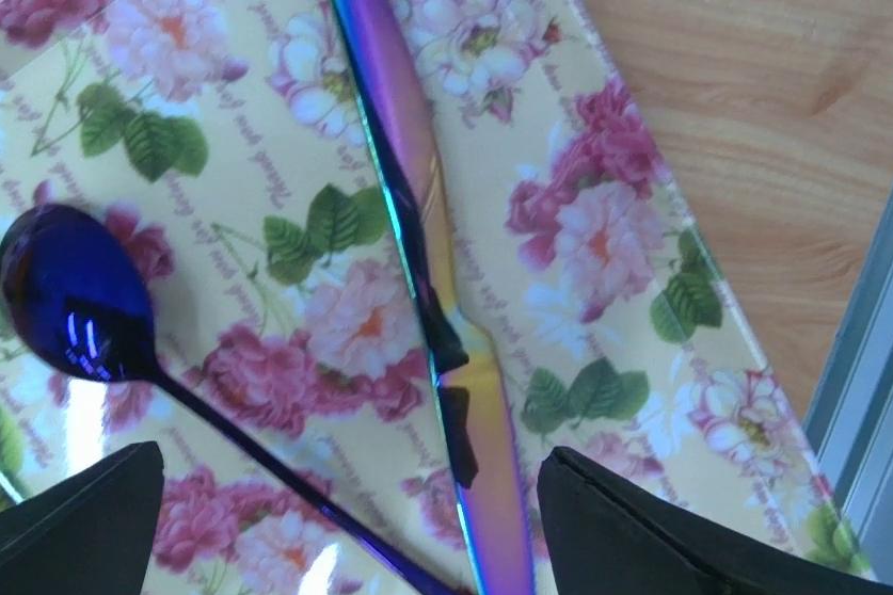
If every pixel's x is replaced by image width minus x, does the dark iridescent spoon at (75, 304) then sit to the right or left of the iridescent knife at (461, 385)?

Right.

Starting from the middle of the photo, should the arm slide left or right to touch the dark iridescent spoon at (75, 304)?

Left.

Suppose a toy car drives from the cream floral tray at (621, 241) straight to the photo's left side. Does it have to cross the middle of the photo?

Yes.

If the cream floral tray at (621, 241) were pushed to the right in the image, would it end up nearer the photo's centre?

No.

